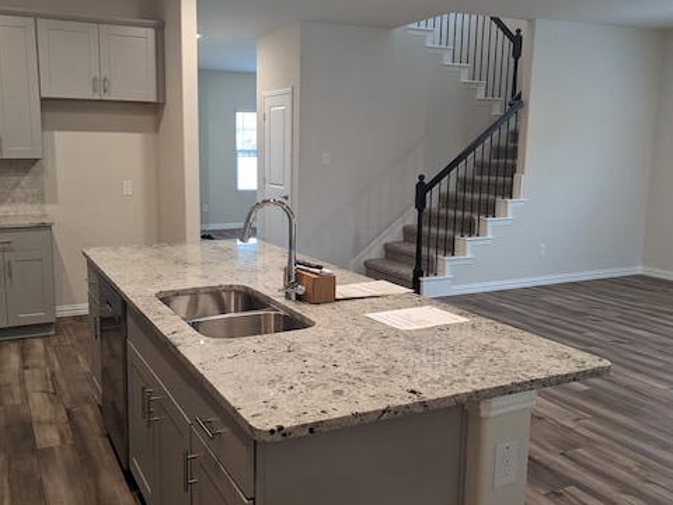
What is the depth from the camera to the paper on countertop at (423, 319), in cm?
210.4
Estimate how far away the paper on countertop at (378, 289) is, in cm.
247.3
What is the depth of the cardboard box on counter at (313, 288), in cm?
227.1
